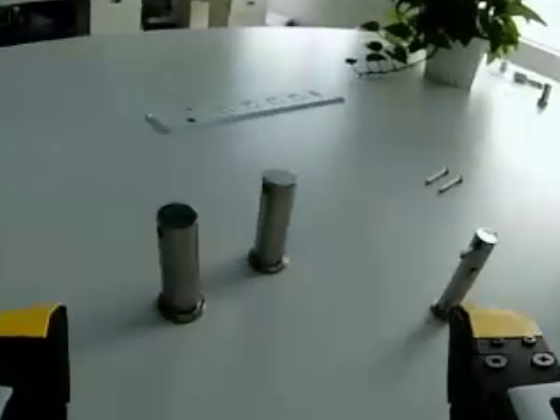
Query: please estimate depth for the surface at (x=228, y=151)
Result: around 14.1 in
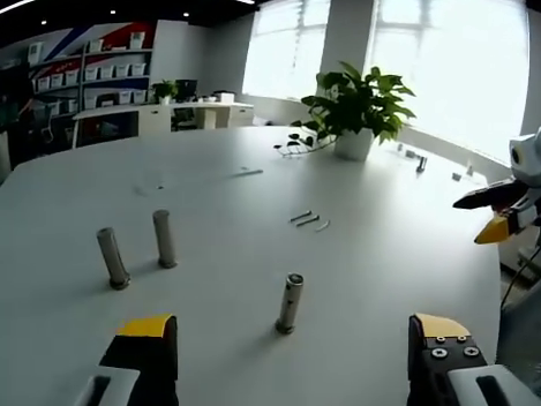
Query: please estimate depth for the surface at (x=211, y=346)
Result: around 7.0 in
